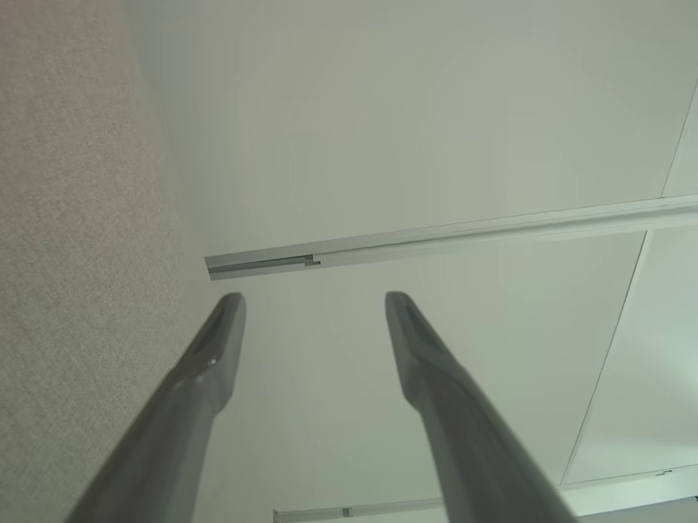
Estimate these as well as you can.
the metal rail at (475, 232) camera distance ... 79.4 cm
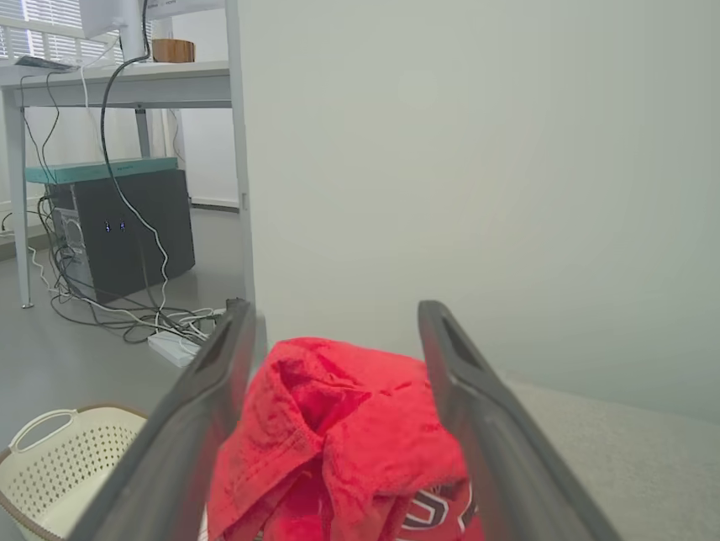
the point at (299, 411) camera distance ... 22.3 cm
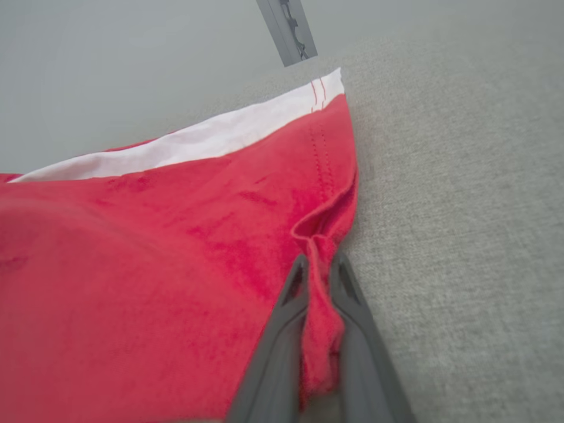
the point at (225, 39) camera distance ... 55.9 cm
